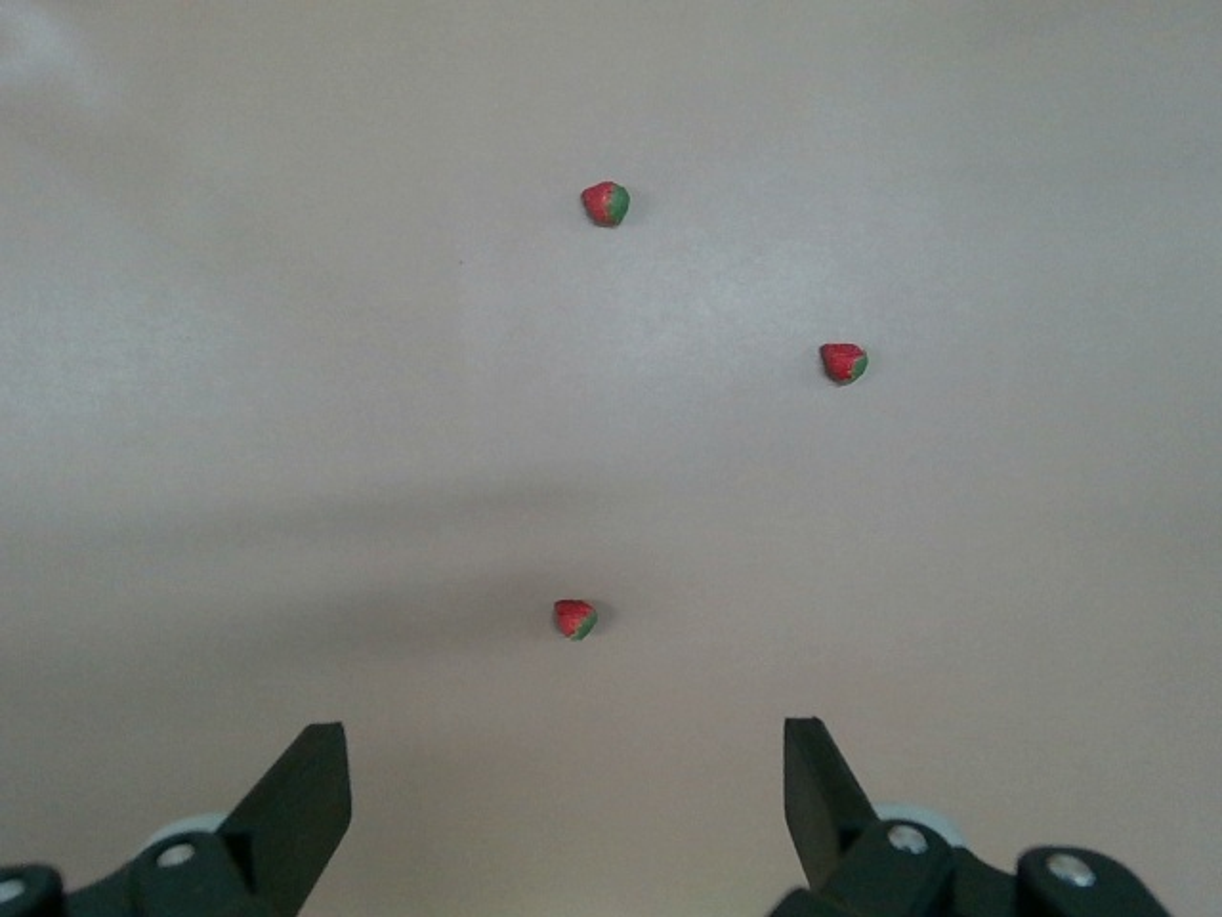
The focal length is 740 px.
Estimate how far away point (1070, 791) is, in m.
0.661
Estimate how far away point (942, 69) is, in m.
0.580
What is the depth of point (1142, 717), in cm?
65.1
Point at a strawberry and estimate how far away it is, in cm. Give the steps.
Pixel: (608, 199)
Edge pixels: (597, 183), (618, 224)
Apparent span = √((618 − 597)² + (224 − 183)²) = 46 px
Real span ≈ 3.5 cm
Depth = focal length × real span ÷ apparent span = 740 × 3.5 ÷ 46 = 56.3 cm
